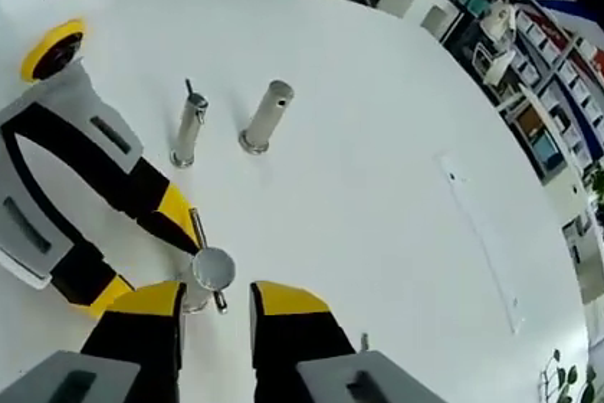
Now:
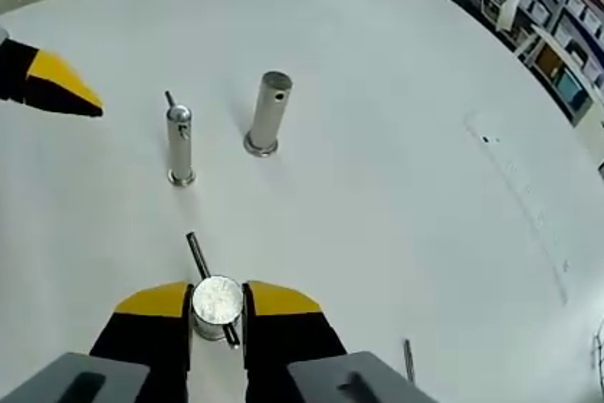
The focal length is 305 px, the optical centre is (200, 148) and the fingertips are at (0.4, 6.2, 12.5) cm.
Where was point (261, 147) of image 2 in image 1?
[253, 145]
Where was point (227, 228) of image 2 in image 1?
[219, 209]
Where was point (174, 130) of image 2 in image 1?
[190, 114]
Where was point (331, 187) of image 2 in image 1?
[311, 191]
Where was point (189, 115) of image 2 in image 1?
[205, 103]
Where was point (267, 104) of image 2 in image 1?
[268, 108]
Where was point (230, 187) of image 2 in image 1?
[224, 175]
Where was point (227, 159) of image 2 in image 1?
[223, 149]
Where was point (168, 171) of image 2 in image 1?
[171, 152]
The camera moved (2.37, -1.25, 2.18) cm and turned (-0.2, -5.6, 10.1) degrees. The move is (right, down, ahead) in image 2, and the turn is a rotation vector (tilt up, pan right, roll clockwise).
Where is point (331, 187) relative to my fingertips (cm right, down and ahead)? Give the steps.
Same point in image 1: (311, 191)
Lens distortion: too large to triangulate
Depth ≈ 21.0 cm
Right of the camera ≈ 9.7 cm
Down from the camera ≈ 2.9 cm
From the fingertips = (right, down, depth) - fingertips = (9.7, 2.9, 21.0) - (0.4, 6.2, 12.5) = (9.3, -3.3, 8.5) cm
Would closing now pinch that exact spot? no
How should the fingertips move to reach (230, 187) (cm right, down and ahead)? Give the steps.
Same point in image 1: (224, 175)
Lens distortion: small
With the camera's turn undone = (224, 175) rotated by (0.2, 5.6, -10.1) degrees = (259, 167)
Parallax in x = 259 - 230 = 29 px
Pixels from centre = 259 - 200 = 59 px
Depth = (focal length × move right - pixels from centre × move ahead) / parallax = (305 × 2.37 - 59 × 2.18) / 29 = (722.85 - 128.62) / 29 = 594.23 / 29 = 20.5 cm
Right of the camera = (x - centre x) × depth / focal length = (230 - 200) × 20.5 / 305 = 2.0 cm
Down from the camera = (y - centre y) × depth / focal length = (187 - 148) × 20.5 / 305 = 2.6 cm
From the fingertips = (right, down, depth) - fingertips = (2.0, 2.6, 20.5) - (0.4, 6.2, 12.5) = (1.6, -3.6, 8.0) cm
Would closing now pinch that exact spot? no
